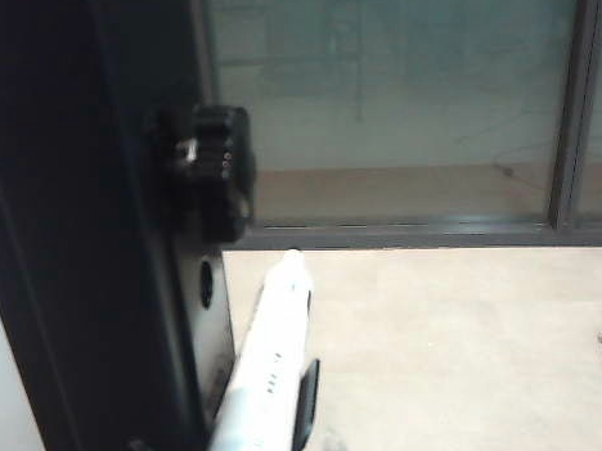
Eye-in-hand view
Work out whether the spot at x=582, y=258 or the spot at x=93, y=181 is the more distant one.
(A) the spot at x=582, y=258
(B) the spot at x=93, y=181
A
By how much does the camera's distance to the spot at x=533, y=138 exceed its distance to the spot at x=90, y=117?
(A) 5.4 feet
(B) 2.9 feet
A
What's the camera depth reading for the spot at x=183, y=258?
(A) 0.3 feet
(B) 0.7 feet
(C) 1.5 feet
A
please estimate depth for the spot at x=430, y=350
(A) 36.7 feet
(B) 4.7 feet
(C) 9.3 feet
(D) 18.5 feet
B
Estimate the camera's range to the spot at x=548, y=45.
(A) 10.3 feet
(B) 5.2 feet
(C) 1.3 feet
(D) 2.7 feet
B
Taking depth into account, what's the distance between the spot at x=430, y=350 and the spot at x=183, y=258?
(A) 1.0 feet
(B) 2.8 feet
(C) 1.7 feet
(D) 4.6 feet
D
